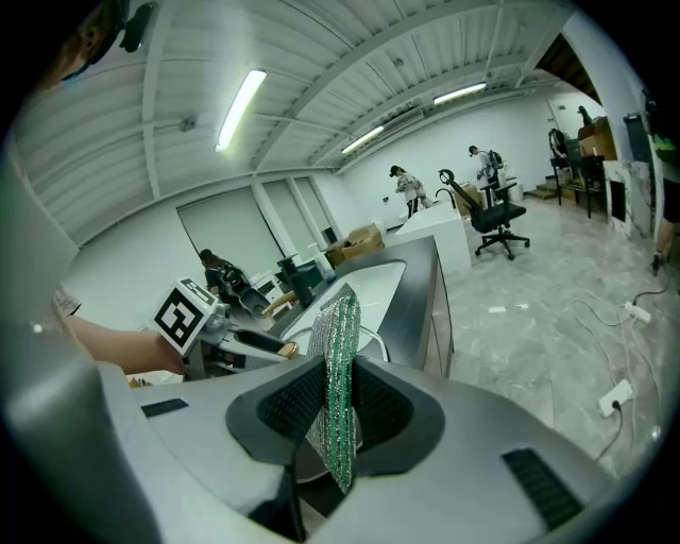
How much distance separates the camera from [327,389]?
0.303 ft

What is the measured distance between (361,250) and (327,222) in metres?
1.871

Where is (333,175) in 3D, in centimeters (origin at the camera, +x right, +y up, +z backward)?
(-23.3, 317.1, -451.8)

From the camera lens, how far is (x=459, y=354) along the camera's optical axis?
2.677 feet

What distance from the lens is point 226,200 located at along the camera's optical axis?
99.91 inches

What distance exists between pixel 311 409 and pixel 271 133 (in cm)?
336.4

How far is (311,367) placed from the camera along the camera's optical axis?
8.7 cm

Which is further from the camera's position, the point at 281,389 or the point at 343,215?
the point at 343,215

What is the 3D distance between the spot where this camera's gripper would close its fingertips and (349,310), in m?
0.033

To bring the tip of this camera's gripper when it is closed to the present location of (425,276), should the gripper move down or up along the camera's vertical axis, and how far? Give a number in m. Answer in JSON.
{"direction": "up", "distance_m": 0.054}

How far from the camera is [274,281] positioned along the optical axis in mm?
2564

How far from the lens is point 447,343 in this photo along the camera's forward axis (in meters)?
0.623

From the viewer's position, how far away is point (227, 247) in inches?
99.53

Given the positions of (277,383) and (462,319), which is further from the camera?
(462,319)

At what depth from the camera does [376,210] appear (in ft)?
15.609

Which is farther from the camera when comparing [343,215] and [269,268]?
[343,215]

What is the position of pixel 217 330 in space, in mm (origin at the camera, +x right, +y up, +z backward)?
(-158, -69, -171)

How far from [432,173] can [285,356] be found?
16.448ft

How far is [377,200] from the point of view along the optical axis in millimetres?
4586

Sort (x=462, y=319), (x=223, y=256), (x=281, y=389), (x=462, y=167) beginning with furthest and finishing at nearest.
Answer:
1. (x=462, y=167)
2. (x=223, y=256)
3. (x=462, y=319)
4. (x=281, y=389)

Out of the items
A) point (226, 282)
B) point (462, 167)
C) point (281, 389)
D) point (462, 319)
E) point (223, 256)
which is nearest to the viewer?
point (281, 389)

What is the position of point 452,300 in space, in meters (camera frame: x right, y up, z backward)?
(0.996, -0.205, -1.259)

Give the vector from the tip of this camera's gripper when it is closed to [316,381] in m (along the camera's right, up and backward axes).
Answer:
(-0.008, -0.012, 0.018)

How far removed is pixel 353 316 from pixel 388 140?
5036 mm

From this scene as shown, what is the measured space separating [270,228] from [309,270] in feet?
10.525

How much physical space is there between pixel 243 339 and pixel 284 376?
20.4cm

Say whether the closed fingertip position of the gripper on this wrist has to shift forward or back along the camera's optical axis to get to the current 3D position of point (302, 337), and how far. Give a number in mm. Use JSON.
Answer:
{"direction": "forward", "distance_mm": 273}
